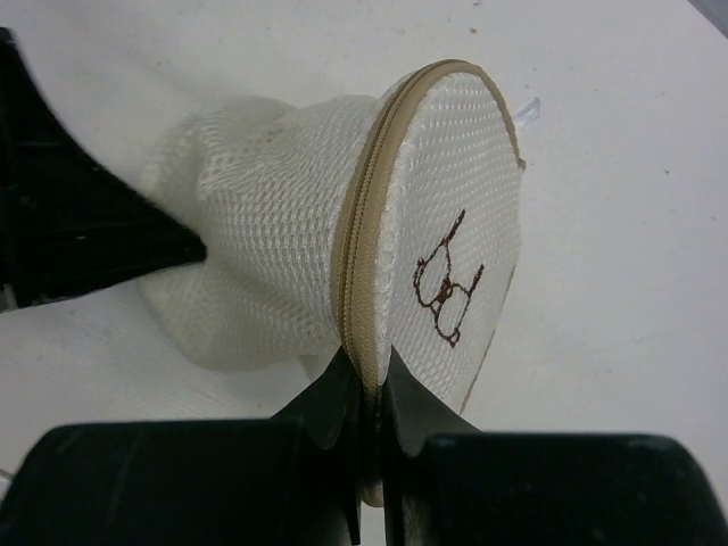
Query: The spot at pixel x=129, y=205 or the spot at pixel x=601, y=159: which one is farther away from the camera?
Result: spot at pixel x=601, y=159
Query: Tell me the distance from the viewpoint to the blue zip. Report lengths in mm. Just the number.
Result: No blue zip in this image.
